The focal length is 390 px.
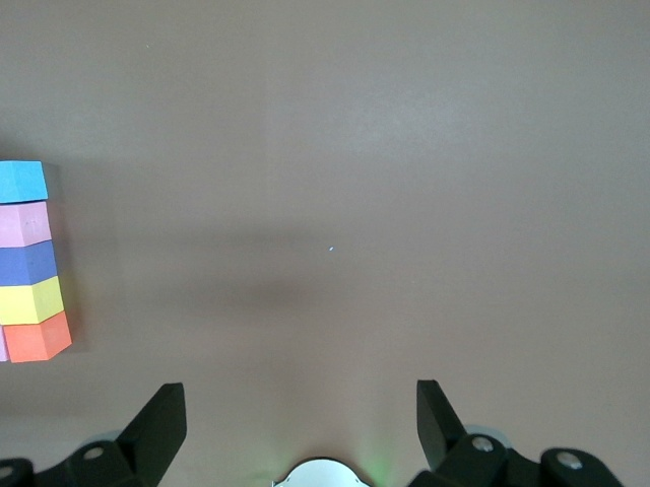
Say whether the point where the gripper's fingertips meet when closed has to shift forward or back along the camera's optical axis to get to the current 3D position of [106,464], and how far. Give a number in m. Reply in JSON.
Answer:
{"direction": "back", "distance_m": 0.065}

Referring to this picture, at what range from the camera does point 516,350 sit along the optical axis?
0.67m

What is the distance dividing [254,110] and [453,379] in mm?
557

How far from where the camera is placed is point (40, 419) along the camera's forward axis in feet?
2.35

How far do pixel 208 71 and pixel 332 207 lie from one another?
0.908 ft

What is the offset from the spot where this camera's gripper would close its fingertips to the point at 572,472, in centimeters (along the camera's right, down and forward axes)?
(6.8, -0.6, -7.2)

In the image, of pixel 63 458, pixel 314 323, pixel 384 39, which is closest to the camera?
pixel 384 39

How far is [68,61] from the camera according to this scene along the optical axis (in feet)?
1.93

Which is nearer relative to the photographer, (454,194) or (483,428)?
(454,194)

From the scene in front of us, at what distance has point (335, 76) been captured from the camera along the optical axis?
1.915ft

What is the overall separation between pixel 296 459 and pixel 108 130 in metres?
0.65

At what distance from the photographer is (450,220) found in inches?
24.56

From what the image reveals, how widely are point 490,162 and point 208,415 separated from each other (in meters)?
0.65

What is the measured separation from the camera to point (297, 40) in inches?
22.62

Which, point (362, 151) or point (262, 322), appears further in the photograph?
point (262, 322)

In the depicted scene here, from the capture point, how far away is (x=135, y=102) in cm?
59.8

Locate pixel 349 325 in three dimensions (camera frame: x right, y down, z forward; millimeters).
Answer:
(38, 135, 663)

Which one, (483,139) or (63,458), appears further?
(63,458)

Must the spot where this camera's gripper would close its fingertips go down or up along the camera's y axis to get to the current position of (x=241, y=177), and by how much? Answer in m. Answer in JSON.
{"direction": "up", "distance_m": 0.167}

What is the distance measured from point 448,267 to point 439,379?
20.3cm

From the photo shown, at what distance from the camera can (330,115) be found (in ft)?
1.95

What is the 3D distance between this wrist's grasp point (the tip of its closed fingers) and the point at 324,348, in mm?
523

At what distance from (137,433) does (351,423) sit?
25.66 inches

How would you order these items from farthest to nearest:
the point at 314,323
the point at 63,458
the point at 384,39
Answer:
the point at 63,458 → the point at 314,323 → the point at 384,39

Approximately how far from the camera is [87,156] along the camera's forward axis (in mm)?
616

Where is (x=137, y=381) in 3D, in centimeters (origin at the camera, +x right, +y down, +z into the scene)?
(-33.9, 24.4, 69.6)

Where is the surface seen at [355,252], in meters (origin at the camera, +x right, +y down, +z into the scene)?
(0.046, 0.011, 0.637)
